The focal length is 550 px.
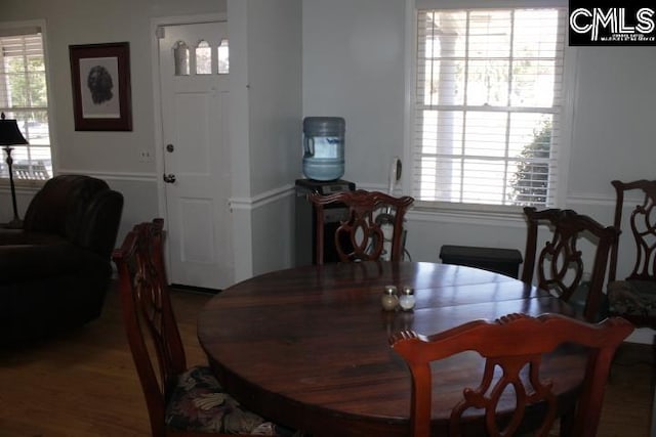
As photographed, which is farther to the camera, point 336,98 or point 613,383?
point 336,98

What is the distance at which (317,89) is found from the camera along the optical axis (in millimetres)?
4035

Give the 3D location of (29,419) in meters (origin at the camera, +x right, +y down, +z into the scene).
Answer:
(-1.44, 0.97, 2.67)

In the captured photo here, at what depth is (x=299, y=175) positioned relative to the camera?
414cm

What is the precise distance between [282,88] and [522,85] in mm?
1565

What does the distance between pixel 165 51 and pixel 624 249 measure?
3590mm

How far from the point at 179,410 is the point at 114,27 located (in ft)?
12.2

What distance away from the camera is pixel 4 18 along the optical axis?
4.93 meters

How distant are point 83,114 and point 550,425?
4.57 m

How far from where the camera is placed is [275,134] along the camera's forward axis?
12.0 ft

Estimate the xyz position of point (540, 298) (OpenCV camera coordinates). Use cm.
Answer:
(77, 29, 200)

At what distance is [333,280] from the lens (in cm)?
223

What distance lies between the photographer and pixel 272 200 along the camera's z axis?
12.0 feet

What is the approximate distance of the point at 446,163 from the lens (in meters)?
3.82

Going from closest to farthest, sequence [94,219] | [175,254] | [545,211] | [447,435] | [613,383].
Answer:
[447,435], [545,211], [613,383], [94,219], [175,254]

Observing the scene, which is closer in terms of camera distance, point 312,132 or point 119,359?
point 119,359

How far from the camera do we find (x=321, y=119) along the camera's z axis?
12.9 feet

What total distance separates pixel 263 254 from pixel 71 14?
2826 mm

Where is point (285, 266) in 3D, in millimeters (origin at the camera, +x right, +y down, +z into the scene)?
(-307, 347, 3992)

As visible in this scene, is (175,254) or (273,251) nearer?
(273,251)

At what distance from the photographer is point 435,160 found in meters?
3.84

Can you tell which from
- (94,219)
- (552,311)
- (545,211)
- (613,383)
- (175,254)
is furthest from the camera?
(175,254)

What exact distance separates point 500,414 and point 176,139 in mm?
3704
